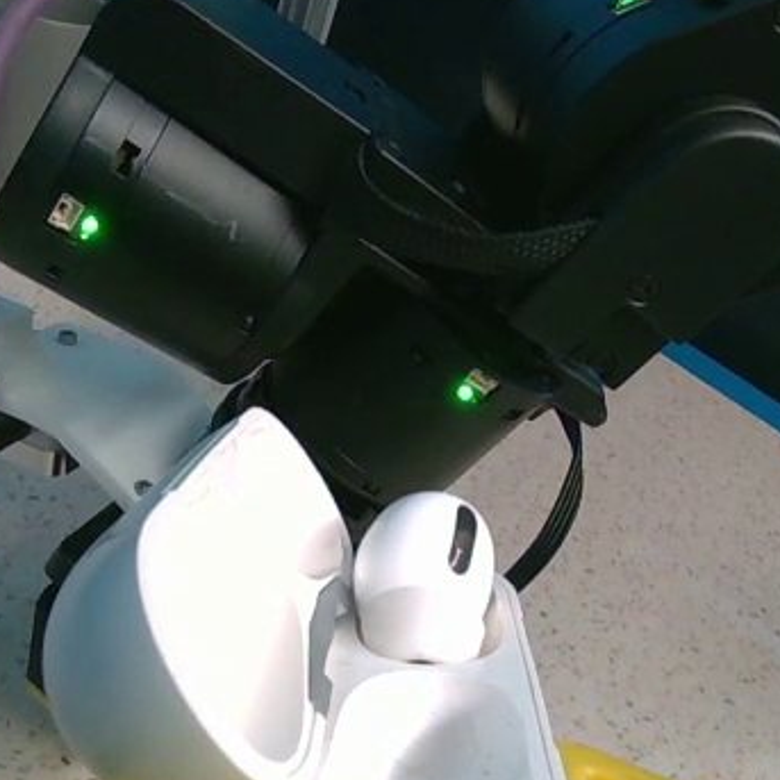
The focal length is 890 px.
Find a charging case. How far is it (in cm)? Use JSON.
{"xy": [212, 678], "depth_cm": 5.7}
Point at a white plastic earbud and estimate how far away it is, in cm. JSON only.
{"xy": [424, 556], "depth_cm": 8.6}
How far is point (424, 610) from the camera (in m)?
0.08
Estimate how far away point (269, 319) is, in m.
0.18
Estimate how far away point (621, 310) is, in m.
0.17
